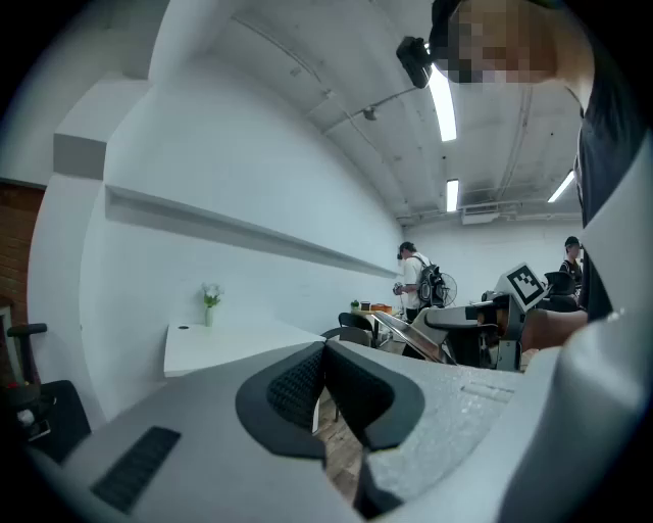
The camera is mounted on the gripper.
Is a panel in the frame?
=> Yes
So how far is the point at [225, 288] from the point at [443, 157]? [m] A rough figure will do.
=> 3.9 m
